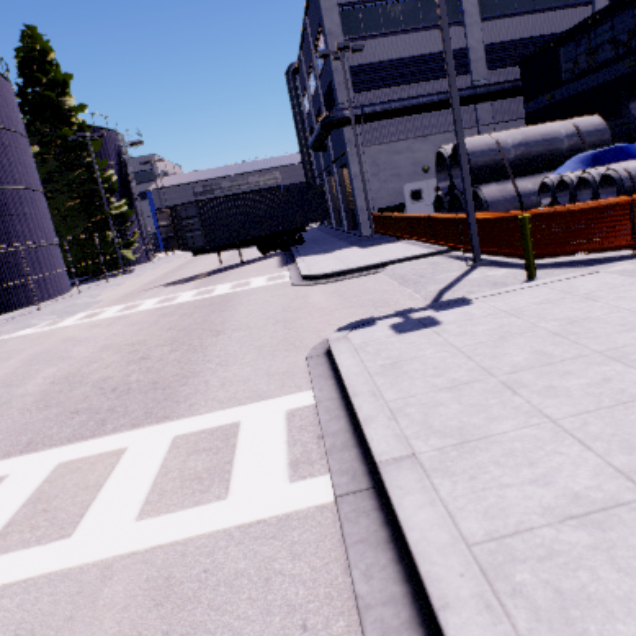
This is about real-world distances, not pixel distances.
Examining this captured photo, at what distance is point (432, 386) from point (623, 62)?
2008 centimetres

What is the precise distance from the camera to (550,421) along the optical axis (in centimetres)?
450

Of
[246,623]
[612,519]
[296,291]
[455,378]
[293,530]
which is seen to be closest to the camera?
[612,519]

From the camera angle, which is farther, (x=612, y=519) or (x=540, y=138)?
(x=540, y=138)

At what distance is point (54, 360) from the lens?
43.1 ft

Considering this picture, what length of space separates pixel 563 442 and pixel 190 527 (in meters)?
3.20

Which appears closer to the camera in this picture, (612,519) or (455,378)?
(612,519)

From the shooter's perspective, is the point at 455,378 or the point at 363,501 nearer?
the point at 363,501

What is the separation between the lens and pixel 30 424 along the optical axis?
27.9 feet

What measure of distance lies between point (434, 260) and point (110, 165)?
128 ft

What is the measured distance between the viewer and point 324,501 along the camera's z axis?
4573 mm

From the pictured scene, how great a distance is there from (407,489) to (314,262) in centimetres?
1731

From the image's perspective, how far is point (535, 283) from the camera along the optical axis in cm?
954

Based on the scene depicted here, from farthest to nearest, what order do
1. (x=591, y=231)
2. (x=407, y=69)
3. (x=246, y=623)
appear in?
1. (x=407, y=69)
2. (x=591, y=231)
3. (x=246, y=623)

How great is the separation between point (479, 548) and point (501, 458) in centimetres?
106

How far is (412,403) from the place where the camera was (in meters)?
5.51

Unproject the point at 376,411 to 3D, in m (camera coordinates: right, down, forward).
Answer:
(0.63, 0.96, 5.44)

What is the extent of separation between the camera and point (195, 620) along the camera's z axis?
356cm

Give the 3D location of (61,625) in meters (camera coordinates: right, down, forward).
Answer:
(-1.75, 2.10, 3.82)

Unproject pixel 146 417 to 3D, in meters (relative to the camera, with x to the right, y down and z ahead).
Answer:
(-2.40, 1.40, 7.66)

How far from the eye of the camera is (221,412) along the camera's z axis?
7.22m

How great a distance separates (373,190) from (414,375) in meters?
25.6

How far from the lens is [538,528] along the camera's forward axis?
323cm
